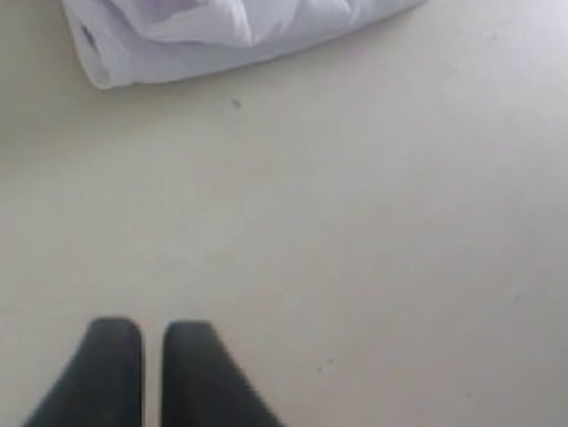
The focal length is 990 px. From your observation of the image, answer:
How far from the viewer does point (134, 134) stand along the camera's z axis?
413 mm

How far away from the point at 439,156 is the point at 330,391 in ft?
0.452

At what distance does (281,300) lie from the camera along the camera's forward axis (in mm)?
419

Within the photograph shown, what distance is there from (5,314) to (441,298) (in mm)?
200

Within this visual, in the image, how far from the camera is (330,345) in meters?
0.423

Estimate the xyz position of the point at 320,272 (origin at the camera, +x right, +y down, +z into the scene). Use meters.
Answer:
(0.015, 0.025, 0.433)

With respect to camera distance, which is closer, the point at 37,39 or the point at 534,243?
the point at 37,39

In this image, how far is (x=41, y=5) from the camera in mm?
415

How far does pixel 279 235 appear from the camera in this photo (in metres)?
0.430

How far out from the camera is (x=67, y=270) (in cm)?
37.8

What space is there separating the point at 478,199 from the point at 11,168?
0.229 meters

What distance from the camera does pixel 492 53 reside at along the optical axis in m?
0.536

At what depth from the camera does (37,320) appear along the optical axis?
14.38 inches

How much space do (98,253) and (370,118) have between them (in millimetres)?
159

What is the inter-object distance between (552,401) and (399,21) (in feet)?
0.646

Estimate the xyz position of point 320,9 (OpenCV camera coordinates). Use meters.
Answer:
(0.017, -0.095, 0.465)

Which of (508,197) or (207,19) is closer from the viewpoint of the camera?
(207,19)

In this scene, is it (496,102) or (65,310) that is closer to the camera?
(65,310)

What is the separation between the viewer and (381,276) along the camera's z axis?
44.9 centimetres

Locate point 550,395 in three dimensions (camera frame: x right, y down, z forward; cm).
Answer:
(11.9, 8.2, 47.3)

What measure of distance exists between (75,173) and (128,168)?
0.023 metres
